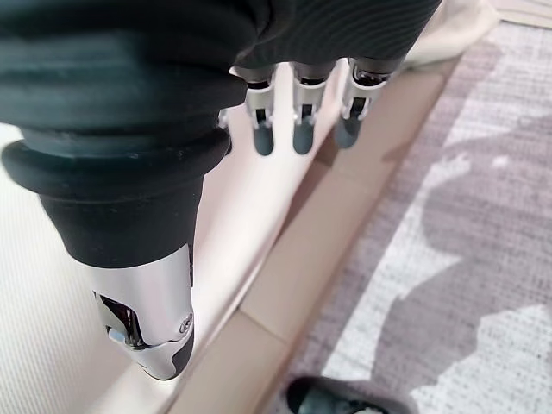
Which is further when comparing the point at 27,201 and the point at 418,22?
the point at 27,201

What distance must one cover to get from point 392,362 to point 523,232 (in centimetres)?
35.2

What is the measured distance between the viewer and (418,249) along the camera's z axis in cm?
54.7

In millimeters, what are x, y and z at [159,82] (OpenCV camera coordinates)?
(-17, -22, 44)

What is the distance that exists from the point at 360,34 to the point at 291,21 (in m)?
0.028

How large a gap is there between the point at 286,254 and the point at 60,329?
0.775ft

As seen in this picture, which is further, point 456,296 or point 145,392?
point 456,296

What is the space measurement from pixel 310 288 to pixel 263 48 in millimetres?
294

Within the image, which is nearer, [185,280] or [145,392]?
[185,280]

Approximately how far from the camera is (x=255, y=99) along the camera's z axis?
0.480 feet

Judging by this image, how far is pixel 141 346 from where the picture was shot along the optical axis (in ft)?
0.232

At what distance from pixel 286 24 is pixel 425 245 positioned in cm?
57.7

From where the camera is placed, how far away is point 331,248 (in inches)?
14.01

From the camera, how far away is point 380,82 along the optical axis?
0.465ft

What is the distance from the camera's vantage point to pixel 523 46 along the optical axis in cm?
67.6

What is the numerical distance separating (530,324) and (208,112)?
634 millimetres

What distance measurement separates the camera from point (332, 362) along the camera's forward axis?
0.505 metres

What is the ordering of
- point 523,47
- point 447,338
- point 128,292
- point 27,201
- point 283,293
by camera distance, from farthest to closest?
point 523,47 > point 447,338 > point 283,293 > point 27,201 > point 128,292

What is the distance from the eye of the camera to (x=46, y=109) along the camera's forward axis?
0.041 metres

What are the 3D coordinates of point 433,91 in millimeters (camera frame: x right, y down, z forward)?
(271, -205, 436)

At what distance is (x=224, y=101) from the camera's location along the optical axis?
6.1cm

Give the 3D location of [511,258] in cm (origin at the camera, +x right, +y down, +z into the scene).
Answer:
(45.5, 7.0, 50.1)

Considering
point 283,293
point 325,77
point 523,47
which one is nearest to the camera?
point 325,77
